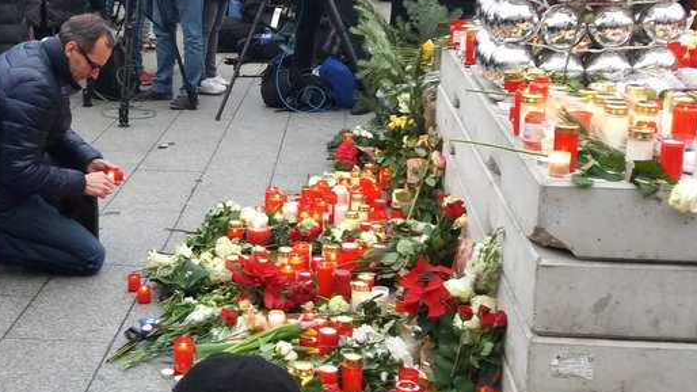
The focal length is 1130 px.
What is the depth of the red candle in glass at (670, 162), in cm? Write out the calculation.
Edge pixels: (677, 140), (672, 178)
Real span ≈ 11.4 cm
Span in pixels = sqrt((677 - 672)^2 + (178 - 140)^2) = 38 px
Depth = focal length * real span / span in pixels = 1130 * 11.4 / 38 = 339.0 cm
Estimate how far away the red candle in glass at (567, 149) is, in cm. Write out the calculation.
Edge pixels: (569, 125), (564, 173)
Real span ≈ 14.8 cm
Span in pixels = sqrt((569 - 564)^2 + (173 - 125)^2) = 48 px
Depth = focal length * real span / span in pixels = 1130 * 14.8 / 48 = 348.4 cm
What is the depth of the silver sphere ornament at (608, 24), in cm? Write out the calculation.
Edge pixels: (587, 27), (634, 27)
Real span ≈ 20.4 cm
Span in pixels = 634 - 587 = 47 px
Depth = focal length * real span / span in pixels = 1130 * 20.4 / 47 = 490.5 cm
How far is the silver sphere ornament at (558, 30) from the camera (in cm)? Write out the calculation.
Edge pixels: (560, 4), (560, 49)
Real span ≈ 19.6 cm
Span in pixels = 49 - 4 = 45 px
Depth = focal length * real span / span in pixels = 1130 * 19.6 / 45 = 492.2 cm
